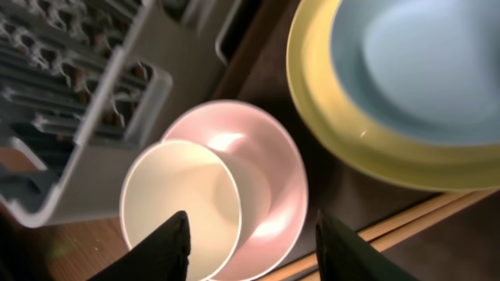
Q1. Estimate how much forward motion is left before the fingertips draw level with the light blue bowl at (416,47). I need it in millimetres. Roughly is fine.
A1. 114 millimeters

Q2. Estimate how much forward motion is left before the fingertips draw level with the yellow plate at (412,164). I need it in millimetres. Roughly is fine.
A2. 72 millimeters

Q3. Estimate how much forward motion is left before the fingertips draw level with the pale pinkish-white bowl at (226,125). I need it in millimetres. Roughly is fine.
A3. 110 millimeters

Q4. Side offset from my fingertips to the light blue bowl at (416,47) (millimetres)? Roughly is fine.
A4. right 116 millimeters

Q5. How much do the fingers need to go left or right to get in line with the pale pinkish-white bowl at (226,125) (millimetres)? Roughly is fine.
A5. left 17 millimeters

Q6. To center the gripper on the yellow plate, go left or right?
A6. right

Q7. how much up/down does the arm need to go, in the gripper frame, to face the light blue bowl at (416,47) straight on
I need it in millimetres. Roughly is fine.
A7. up 57 millimeters

